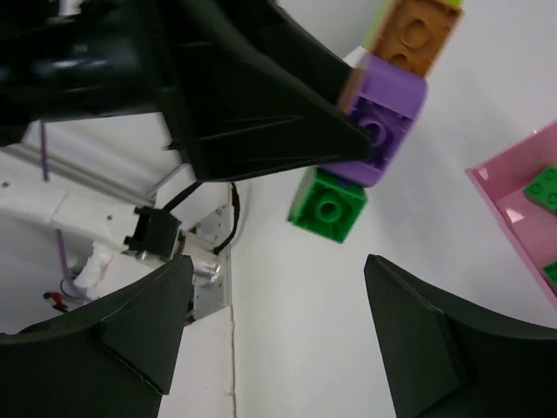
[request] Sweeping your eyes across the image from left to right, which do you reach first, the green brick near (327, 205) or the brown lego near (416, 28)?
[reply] The green brick.
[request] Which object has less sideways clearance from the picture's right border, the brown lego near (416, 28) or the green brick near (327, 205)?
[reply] The brown lego.
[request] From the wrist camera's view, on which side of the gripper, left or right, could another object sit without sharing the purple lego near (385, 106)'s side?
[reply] Left.
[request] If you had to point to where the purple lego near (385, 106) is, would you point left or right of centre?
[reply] Right.
